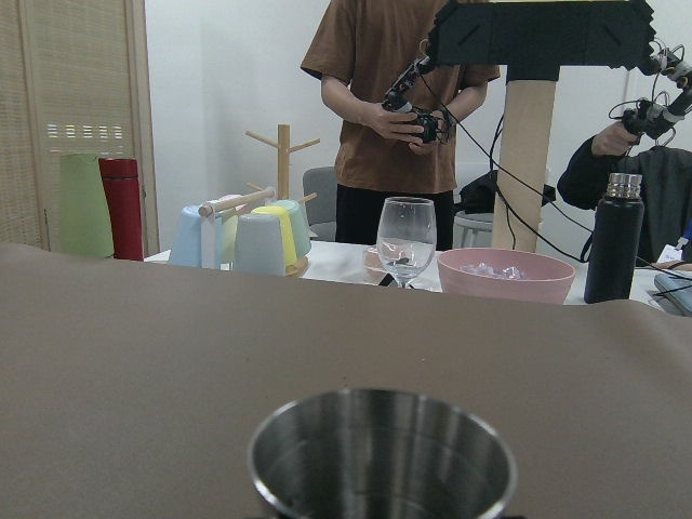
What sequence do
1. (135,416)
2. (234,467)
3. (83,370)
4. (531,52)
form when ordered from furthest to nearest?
(531,52), (83,370), (135,416), (234,467)

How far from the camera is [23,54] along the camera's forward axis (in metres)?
1.36

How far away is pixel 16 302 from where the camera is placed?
1.620 feet

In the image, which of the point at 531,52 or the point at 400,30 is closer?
the point at 531,52

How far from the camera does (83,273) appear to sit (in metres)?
0.60

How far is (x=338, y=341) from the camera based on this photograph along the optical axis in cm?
42.9

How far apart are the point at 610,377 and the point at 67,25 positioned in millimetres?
1715

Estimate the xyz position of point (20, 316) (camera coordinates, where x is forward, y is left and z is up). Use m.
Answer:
(0.459, 0.299, -0.049)

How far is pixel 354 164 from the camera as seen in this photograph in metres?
1.56

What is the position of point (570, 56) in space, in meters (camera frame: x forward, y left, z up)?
(1.017, -0.453, 0.417)

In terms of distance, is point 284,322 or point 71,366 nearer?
point 71,366

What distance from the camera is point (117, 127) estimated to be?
173.4 centimetres

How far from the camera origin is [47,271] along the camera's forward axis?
23.60 inches

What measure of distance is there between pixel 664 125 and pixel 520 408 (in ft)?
3.56

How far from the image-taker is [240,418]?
0.31m

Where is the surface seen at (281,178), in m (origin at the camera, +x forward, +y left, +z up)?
(1.060, 0.137, 0.176)

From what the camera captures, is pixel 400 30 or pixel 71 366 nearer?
pixel 71 366

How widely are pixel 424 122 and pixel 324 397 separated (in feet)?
4.48

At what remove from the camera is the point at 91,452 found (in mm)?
271

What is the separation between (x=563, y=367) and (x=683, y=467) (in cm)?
12.4

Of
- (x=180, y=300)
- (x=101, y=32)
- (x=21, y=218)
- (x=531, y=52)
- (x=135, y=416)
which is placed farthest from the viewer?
(x=101, y=32)

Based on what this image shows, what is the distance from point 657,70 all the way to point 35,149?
1594 millimetres

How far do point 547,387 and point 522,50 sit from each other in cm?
88.4
